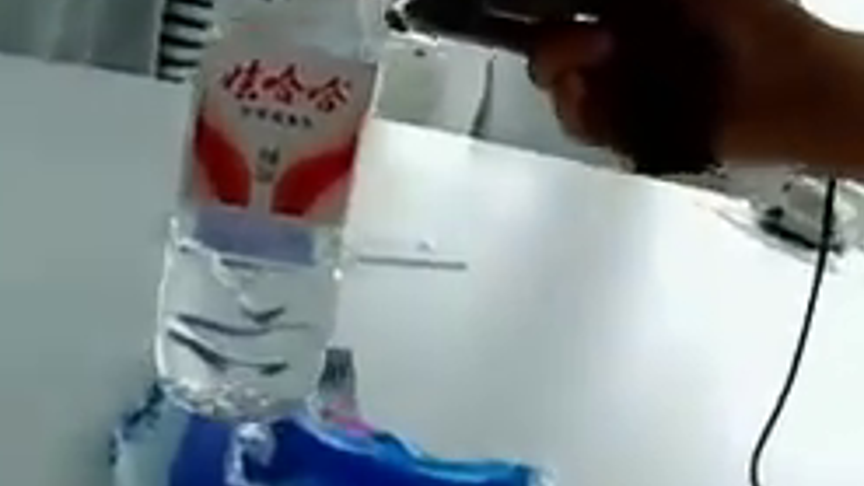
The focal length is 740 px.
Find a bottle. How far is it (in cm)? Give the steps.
Position in the image: (292, 68)
Opposite edges: (182, 169), (347, 198)
Size in pixels = sqrt((347 - 182)^2 + (198 - 169)^2) = 168 px
Actual size: about 4.6 cm
Depth = focal length * actual size / size in pixels = 740 * 4.6 / 168 = 20.3 cm
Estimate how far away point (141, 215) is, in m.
0.61
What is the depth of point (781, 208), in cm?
163.0
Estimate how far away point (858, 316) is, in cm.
107.7
